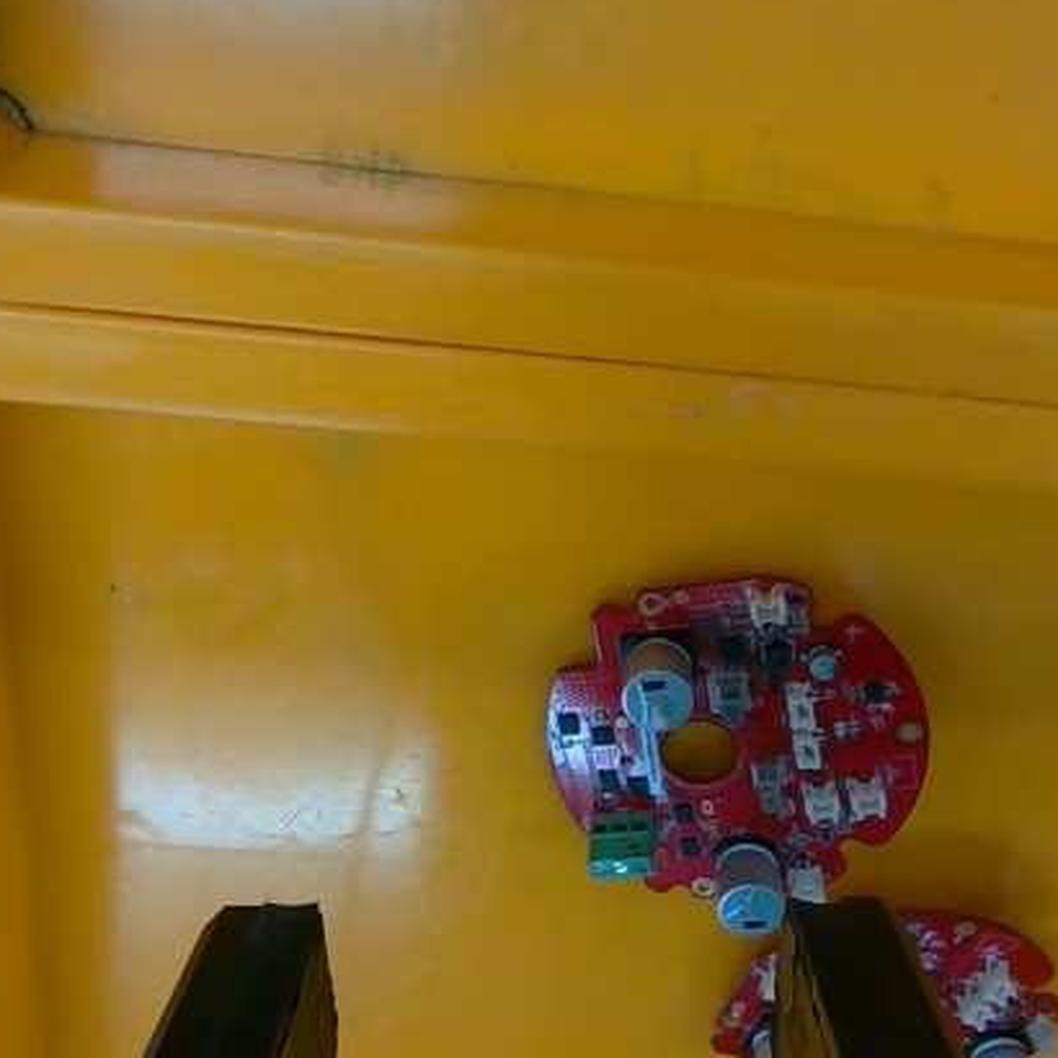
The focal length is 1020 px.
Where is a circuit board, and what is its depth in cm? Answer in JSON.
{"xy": [819, 741], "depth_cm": 24.1}
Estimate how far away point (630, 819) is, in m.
0.255
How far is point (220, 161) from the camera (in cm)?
20.5
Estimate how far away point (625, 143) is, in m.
0.209
